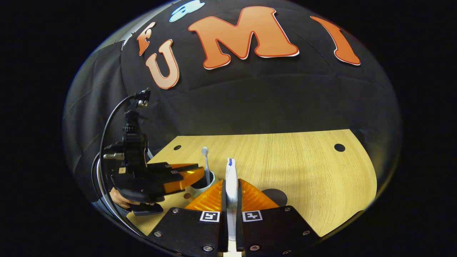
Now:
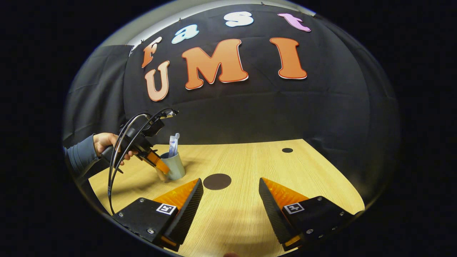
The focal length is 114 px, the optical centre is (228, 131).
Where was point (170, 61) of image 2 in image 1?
[174, 39]
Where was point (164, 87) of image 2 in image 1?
[173, 71]
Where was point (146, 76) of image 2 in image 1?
[147, 63]
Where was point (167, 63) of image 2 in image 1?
[169, 42]
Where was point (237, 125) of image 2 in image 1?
[283, 113]
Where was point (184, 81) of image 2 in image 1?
[200, 59]
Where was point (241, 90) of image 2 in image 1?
[289, 69]
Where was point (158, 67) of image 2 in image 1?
[159, 50]
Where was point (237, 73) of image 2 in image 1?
[282, 46]
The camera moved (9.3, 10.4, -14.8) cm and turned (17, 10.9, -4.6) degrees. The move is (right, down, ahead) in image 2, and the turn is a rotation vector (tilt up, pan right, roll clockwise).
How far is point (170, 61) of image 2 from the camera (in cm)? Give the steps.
In image 1: (174, 39)
Lens distortion: too large to triangulate
Depth ≈ 52.8 cm
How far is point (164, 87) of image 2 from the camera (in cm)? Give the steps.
In image 1: (173, 71)
Lens distortion: too large to triangulate
Depth ≈ 60.9 cm
